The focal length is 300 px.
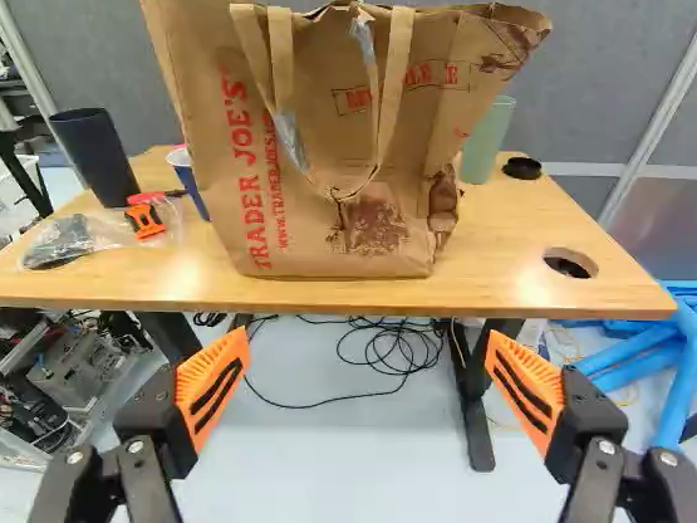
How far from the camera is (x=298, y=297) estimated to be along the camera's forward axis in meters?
0.421

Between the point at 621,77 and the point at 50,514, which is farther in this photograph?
the point at 621,77

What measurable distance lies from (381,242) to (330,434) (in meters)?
0.715

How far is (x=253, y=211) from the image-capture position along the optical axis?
1.317 ft

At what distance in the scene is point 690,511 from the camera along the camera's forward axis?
5.5 centimetres

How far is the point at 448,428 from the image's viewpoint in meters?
0.861

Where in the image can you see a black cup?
(96, 154)

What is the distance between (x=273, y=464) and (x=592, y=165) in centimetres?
134.0

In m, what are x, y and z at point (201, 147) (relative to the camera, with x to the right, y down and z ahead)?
(-0.169, -0.131, 0.363)

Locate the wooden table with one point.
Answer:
[456, 292]

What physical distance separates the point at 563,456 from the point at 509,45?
0.334m

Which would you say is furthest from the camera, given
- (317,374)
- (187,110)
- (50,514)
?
(317,374)

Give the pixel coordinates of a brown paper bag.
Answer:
(319, 151)

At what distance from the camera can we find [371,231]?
413 mm

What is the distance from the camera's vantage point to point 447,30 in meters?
0.285

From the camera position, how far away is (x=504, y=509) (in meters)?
0.702

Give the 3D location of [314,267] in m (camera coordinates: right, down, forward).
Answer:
(-0.048, 0.009, 0.426)

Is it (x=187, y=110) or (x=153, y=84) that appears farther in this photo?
(x=153, y=84)

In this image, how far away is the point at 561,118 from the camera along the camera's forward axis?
0.883 meters

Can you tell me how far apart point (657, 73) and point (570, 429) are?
1215 millimetres
